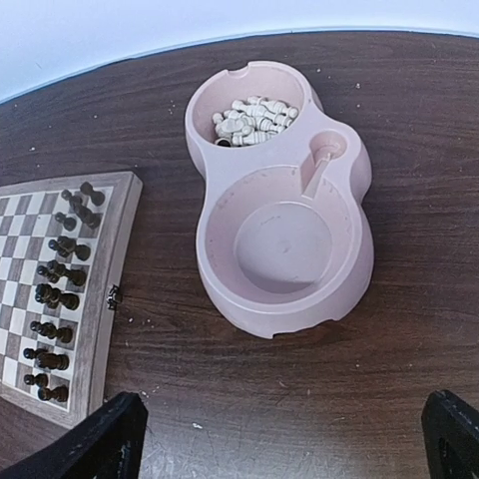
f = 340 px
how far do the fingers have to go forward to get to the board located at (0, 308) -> Something like 7.6 inches.
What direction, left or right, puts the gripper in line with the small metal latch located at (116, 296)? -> Left, no doubt.
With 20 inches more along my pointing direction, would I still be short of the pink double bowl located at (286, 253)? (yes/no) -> No
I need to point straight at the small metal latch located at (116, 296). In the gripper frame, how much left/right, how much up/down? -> It's 6.7 inches left and 3.8 inches down.
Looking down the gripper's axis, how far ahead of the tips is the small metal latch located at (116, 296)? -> 8.0 inches more.
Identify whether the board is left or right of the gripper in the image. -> My answer: left.
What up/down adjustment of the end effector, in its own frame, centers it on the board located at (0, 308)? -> It's 4.9 inches down.
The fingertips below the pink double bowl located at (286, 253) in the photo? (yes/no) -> Yes.
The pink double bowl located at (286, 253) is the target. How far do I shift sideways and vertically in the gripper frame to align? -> Shift 0.2 inches right and 1.9 inches down.
